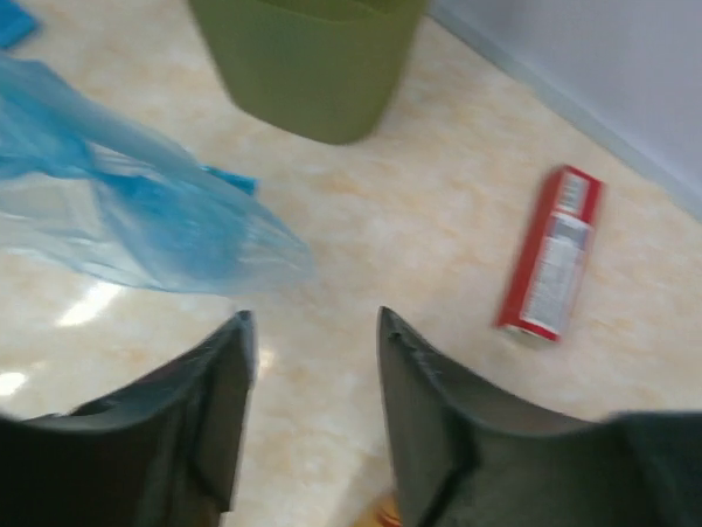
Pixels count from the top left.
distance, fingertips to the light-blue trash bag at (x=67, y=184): 15.5cm
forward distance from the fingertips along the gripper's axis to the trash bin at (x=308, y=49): 28.4cm
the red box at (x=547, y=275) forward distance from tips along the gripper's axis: 18.5cm
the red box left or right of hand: right
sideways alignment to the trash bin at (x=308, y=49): left 1.1cm
